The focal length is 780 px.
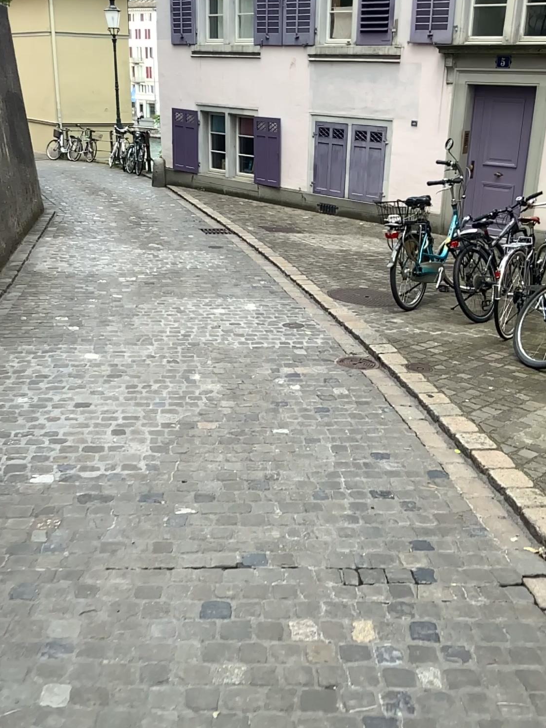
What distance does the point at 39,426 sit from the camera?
3.97 meters

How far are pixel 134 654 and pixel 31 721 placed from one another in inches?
14.1

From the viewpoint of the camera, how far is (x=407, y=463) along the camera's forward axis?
379 cm

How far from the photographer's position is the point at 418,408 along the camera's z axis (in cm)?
450

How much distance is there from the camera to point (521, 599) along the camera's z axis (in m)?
2.68

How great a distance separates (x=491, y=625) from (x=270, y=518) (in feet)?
3.28

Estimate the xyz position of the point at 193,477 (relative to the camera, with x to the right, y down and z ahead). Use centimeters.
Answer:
(-35, 51, 351)

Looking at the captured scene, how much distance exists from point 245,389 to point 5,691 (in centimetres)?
272

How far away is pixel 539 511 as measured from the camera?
3.24 m

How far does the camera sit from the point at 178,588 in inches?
105

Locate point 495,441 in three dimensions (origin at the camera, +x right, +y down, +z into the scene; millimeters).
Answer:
(1149, 400, 3996)

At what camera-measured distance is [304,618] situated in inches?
99.3

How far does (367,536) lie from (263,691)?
1.00 metres

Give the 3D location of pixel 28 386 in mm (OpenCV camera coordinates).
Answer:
(-1384, 126, 4481)

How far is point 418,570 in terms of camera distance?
2.84 m

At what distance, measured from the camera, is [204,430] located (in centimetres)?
405
